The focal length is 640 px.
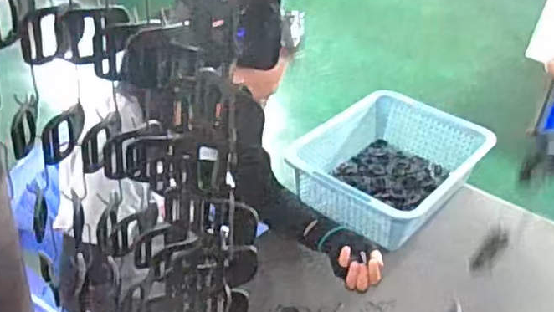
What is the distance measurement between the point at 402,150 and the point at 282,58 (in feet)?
2.243

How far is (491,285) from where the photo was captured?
1.203 m

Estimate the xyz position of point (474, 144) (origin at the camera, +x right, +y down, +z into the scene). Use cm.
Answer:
(43.5, -2.4, 139.6)

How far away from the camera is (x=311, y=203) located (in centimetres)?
128.6

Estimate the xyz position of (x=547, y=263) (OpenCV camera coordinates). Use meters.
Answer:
(0.495, 0.197, 1.145)

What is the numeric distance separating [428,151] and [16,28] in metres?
1.258

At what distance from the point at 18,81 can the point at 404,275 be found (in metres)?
0.953

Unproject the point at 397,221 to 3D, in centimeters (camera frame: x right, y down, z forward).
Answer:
(22.0, 12.1, 115.8)

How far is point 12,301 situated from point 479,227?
1.110 m

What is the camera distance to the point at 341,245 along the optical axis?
1.060m

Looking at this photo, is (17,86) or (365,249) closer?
(17,86)

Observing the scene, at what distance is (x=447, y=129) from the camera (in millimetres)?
1440

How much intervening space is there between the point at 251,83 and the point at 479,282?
63.6 cm

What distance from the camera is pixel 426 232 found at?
1.248 metres

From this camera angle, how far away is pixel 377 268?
1.033 m

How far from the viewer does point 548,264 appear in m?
1.144

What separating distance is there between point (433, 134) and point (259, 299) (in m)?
0.621

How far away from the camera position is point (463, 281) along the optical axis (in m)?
1.203

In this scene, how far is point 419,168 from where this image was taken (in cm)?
144.2
